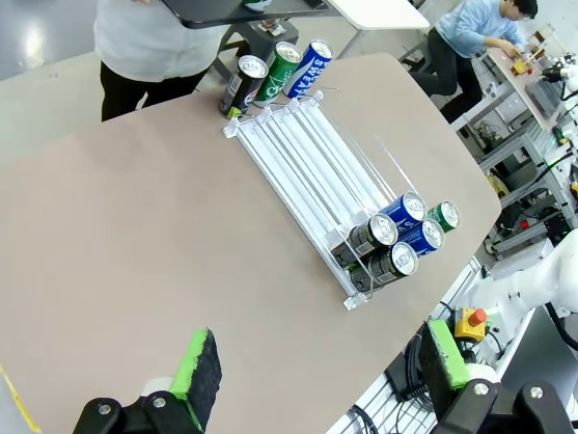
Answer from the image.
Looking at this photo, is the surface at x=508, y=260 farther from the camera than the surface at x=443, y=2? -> nope
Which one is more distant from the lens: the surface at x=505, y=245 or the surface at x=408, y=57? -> surface at x=408, y=57
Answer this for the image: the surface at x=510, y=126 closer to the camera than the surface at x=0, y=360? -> nope
